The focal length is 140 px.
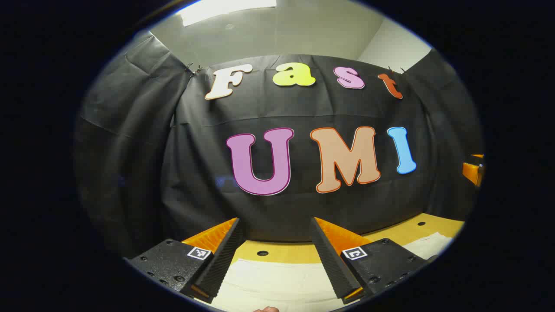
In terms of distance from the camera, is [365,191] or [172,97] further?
[172,97]

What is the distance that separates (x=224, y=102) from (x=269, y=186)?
546 millimetres

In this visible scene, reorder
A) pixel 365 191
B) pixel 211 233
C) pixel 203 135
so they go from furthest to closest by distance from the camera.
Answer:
pixel 203 135 → pixel 365 191 → pixel 211 233

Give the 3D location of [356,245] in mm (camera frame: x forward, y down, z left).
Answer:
(72, 74, -60)

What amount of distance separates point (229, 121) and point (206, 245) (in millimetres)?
648

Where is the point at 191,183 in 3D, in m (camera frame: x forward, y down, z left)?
(0.606, 0.146, 0.435)

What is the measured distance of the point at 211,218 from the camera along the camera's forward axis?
0.600 m

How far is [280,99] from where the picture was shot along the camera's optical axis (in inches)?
24.61

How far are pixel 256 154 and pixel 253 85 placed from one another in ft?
1.457

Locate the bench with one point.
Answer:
[295, 253]

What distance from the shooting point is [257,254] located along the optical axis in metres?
0.501

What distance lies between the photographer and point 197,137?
0.624 m

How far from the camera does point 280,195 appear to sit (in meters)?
0.567

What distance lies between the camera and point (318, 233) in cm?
10.8

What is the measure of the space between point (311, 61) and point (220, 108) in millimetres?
676

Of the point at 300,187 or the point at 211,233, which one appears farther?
the point at 300,187

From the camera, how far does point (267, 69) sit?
0.681m

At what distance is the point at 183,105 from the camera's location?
25.76 inches
